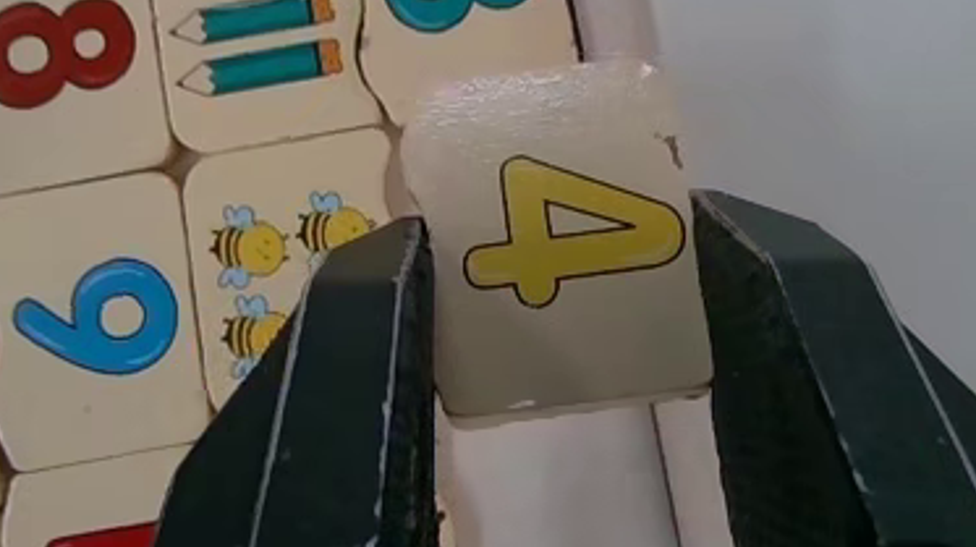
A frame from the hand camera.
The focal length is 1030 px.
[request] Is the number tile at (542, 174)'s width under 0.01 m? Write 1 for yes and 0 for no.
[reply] 0
